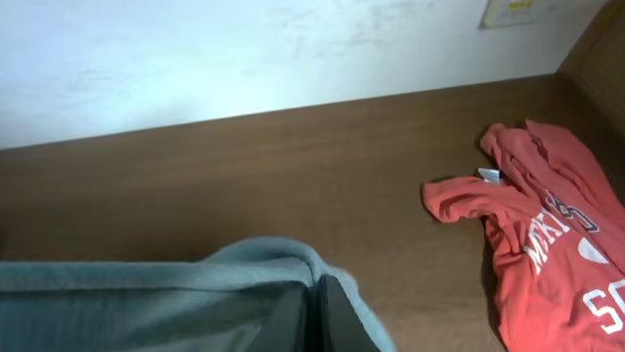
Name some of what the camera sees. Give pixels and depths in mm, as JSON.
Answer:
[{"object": "red T-shirt", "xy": [552, 244], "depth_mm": 444}]

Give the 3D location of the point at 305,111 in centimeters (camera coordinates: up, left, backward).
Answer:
(13.0, 1.4, -65.6)

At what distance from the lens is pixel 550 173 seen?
0.495 metres

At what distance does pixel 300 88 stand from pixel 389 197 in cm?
26.9

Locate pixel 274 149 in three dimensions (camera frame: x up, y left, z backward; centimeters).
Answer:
(4.9, 7.1, -60.6)

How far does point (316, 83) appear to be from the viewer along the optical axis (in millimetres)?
619

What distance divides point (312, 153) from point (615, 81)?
0.558m

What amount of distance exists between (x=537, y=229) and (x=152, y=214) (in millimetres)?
596

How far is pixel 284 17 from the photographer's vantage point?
501 millimetres

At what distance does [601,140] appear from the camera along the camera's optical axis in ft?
1.878

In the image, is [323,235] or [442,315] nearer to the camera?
[442,315]

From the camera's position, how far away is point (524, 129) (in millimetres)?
569

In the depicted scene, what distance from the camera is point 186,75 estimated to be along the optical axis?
1.847 feet

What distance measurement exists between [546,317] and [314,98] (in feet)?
1.670

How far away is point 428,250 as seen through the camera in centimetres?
48.3

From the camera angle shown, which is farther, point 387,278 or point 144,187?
point 144,187

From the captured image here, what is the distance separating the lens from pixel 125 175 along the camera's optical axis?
596 millimetres

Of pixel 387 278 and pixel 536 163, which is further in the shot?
pixel 536 163
